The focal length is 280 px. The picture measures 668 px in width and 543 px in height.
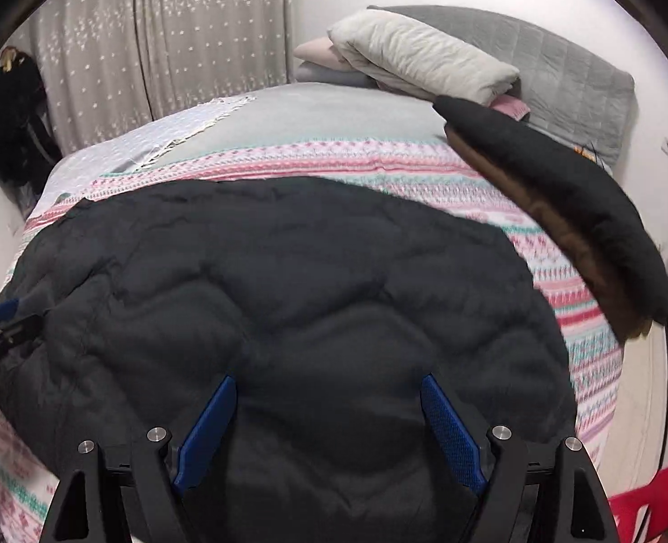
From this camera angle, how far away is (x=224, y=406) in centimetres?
9.0

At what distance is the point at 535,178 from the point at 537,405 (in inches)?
13.09

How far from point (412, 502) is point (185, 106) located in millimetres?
2360

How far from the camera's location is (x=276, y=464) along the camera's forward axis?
0.299ft

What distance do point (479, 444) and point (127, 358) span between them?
0.15 metres

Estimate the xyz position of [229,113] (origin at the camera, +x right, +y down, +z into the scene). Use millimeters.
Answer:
(-329, -519, 751)

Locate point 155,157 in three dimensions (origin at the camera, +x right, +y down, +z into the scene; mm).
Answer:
(-408, -277, 515)

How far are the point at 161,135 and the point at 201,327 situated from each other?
0.81m

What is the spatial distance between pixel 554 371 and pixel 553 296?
160mm

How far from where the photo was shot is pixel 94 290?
5.37 inches

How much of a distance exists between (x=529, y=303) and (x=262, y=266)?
0.17 m

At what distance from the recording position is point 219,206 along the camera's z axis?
0.21 m

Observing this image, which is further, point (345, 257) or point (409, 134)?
point (409, 134)

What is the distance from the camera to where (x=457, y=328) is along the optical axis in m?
0.13

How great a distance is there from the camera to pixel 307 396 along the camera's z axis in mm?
106

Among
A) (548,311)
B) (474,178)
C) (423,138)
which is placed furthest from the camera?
(423,138)

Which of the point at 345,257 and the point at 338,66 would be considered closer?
the point at 345,257

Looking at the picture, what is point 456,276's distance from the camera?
0.516 feet

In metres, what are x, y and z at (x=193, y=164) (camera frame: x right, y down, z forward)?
(-0.262, -0.209, 0.454)

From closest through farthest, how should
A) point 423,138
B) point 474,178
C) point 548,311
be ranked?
point 548,311, point 474,178, point 423,138

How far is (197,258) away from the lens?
0.15 metres

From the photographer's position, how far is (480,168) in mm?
414

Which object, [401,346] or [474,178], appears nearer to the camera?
[401,346]
